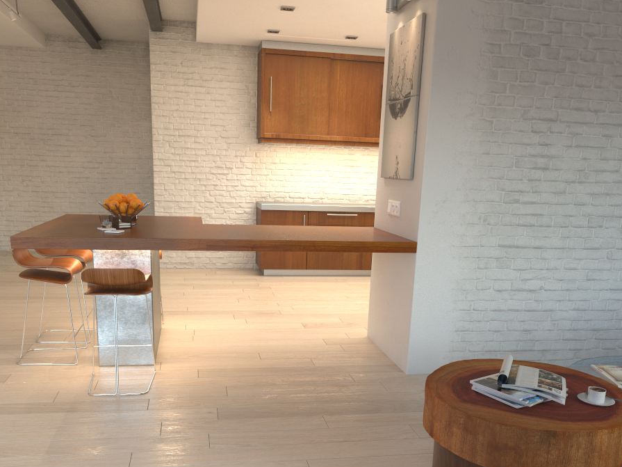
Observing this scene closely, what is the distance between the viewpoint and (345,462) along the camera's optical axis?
9.12ft

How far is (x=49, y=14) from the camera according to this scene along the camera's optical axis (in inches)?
307

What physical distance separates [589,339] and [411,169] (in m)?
1.82

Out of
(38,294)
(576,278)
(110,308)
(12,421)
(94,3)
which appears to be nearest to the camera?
(12,421)

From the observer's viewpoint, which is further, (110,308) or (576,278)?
(576,278)

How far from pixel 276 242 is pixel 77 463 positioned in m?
1.78

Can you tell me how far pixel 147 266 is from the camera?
4045 millimetres

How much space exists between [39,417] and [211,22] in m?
4.89

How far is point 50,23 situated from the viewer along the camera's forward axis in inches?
327

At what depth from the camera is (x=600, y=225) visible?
14.0ft

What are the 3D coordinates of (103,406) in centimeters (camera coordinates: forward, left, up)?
(335, 119, -98)

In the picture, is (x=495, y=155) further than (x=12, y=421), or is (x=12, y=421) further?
(x=495, y=155)

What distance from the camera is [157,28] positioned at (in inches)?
303

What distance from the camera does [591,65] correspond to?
162 inches

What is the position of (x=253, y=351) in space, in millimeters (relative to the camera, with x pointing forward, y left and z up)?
(4525, 439, -893)

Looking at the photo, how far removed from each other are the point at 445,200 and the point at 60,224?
8.75 feet

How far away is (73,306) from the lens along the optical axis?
578 cm

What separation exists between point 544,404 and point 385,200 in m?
2.51

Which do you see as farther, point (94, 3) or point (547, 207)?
point (94, 3)

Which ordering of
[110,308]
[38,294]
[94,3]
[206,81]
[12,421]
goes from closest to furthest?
1. [12,421]
2. [110,308]
3. [38,294]
4. [94,3]
5. [206,81]

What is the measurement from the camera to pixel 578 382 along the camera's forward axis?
275 cm

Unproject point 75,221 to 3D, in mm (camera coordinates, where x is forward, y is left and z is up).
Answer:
(4570, 1753, 82)

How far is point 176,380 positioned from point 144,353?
0.40 m
